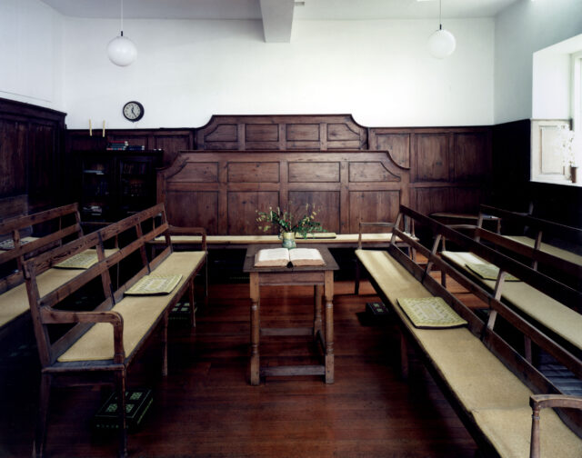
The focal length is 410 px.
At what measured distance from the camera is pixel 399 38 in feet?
23.1

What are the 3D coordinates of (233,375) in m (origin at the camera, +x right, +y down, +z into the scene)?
(-0.41, 1.03, 2.88)

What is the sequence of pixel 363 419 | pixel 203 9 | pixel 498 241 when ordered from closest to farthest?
pixel 363 419
pixel 498 241
pixel 203 9

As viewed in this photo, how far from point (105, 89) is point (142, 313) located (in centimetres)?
581

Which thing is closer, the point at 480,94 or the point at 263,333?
the point at 263,333

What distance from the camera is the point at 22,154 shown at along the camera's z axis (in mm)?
5887

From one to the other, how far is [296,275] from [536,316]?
1.49m

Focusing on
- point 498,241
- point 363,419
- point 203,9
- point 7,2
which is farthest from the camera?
point 203,9

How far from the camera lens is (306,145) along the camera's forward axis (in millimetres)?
7129

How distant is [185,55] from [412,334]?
645cm

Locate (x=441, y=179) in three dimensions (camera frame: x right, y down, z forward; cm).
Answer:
(266, -88, 723)

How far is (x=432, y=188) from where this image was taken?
23.7ft

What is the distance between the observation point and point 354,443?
215 cm

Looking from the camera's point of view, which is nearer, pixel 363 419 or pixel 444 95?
pixel 363 419

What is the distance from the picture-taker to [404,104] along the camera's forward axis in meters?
7.14

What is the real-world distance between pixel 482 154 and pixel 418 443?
20.3 ft

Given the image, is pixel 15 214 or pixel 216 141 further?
pixel 216 141

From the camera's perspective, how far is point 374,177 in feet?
17.8

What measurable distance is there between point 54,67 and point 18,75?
1116 millimetres

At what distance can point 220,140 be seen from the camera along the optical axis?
7.09m

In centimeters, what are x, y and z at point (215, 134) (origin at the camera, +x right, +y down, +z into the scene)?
(-130, -163, 708)

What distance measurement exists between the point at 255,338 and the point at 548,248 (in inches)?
117

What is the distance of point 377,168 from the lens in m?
5.41
